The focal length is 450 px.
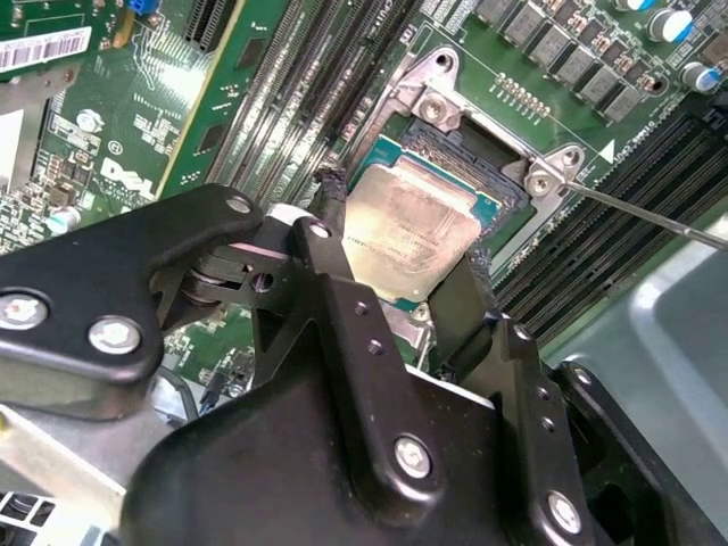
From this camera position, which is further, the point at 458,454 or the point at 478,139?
the point at 478,139

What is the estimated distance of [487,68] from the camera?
5.61 inches

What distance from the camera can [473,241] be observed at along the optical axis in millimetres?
154

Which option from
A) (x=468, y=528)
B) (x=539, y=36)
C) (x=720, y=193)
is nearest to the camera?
(x=468, y=528)

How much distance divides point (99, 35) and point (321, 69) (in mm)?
63

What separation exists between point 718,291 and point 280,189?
0.16m

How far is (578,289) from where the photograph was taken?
185mm

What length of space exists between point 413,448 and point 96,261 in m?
0.06

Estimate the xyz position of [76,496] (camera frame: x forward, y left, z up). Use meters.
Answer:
(0.058, 0.037, -0.029)

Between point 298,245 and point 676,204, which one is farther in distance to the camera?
point 676,204

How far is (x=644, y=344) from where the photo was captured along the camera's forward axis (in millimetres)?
172

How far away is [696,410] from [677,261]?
0.06 m

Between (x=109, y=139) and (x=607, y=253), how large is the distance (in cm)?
19.1

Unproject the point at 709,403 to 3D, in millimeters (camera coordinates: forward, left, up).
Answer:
(143, -111, -42)

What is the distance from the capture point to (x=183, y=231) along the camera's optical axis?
0.09 meters

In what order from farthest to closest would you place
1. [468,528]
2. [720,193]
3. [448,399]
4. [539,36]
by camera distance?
[720,193]
[539,36]
[448,399]
[468,528]

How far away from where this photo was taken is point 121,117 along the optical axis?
0.517 ft

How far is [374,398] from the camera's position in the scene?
0.221ft

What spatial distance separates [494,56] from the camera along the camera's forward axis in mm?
140

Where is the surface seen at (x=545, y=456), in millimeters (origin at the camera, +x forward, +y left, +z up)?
(76, -31, -32)

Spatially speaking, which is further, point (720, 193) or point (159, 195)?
point (720, 193)

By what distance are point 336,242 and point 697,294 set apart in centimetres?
14.3

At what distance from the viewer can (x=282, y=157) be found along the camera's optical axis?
160 mm
